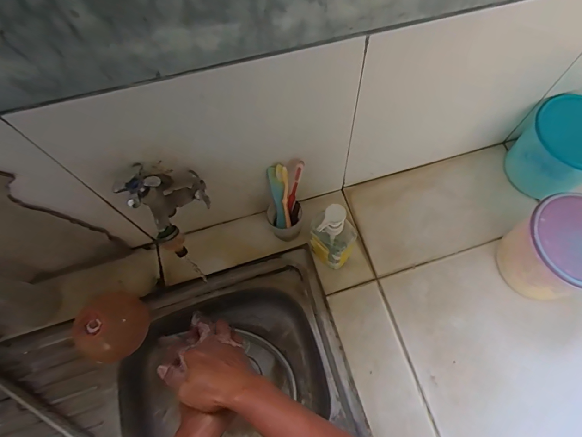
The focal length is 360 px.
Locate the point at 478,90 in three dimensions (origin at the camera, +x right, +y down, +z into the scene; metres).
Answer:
(0.401, -0.273, 0.739)

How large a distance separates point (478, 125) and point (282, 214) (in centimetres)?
49.0

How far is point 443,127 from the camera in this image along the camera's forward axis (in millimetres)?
772

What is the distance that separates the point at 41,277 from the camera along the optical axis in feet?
2.180

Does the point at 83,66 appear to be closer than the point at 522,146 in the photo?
Yes

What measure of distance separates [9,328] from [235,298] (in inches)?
14.56

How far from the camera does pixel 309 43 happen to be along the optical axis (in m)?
0.398

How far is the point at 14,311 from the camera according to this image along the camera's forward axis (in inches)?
25.28

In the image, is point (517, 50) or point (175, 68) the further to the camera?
point (517, 50)

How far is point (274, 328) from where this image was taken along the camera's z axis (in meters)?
0.773

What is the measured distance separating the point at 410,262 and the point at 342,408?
29.2 cm

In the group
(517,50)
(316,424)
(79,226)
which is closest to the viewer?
(316,424)

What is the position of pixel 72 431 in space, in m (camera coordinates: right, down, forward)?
(-0.338, 0.331, 0.598)

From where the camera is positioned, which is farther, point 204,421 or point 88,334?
point 88,334

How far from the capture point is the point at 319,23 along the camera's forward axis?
15.03 inches

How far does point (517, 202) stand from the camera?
2.348 ft

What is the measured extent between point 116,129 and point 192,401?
1.167 ft

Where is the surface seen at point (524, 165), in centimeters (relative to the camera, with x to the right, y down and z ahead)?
(48.6, -11.1, 71.0)

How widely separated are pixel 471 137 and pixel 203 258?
635 millimetres

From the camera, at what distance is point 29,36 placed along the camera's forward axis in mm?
312

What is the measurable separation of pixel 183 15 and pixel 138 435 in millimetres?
690

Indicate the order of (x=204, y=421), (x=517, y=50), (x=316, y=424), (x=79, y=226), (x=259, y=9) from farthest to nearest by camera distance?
(x=517, y=50), (x=79, y=226), (x=204, y=421), (x=316, y=424), (x=259, y=9)

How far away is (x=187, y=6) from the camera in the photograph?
334mm
